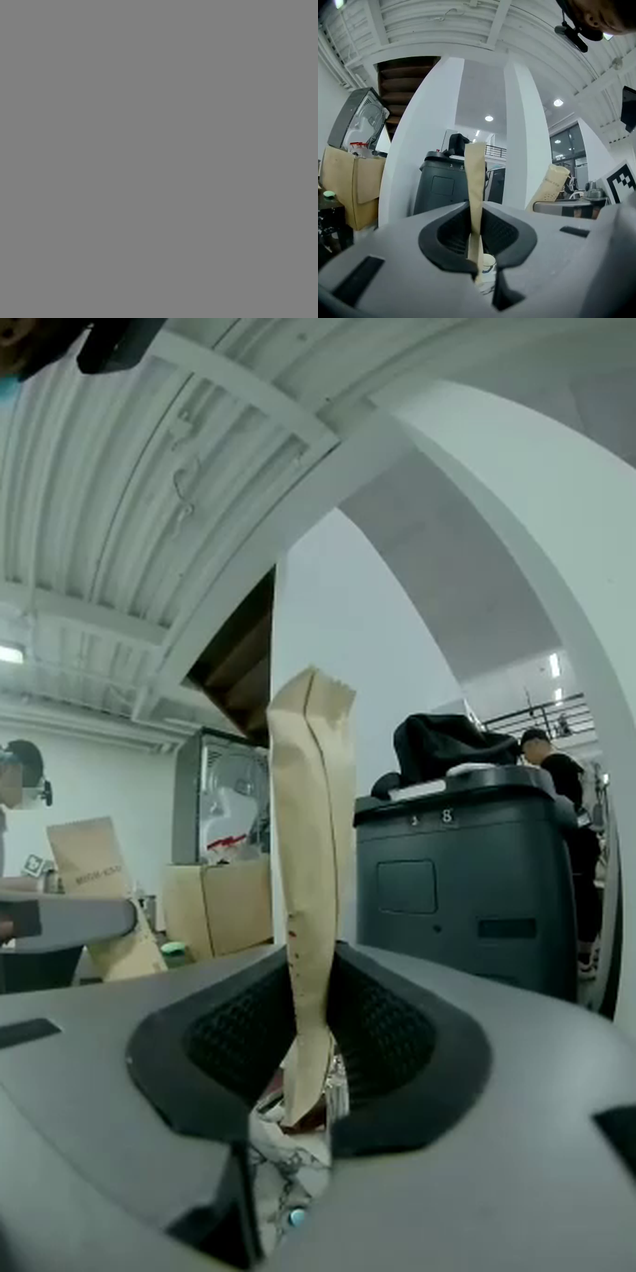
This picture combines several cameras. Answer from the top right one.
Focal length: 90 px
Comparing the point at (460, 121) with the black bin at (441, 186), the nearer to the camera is the black bin at (441, 186).
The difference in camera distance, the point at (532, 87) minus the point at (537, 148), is one hundred forty-six millimetres.
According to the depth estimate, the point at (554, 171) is one hundred fifty-nine millimetres from the camera.
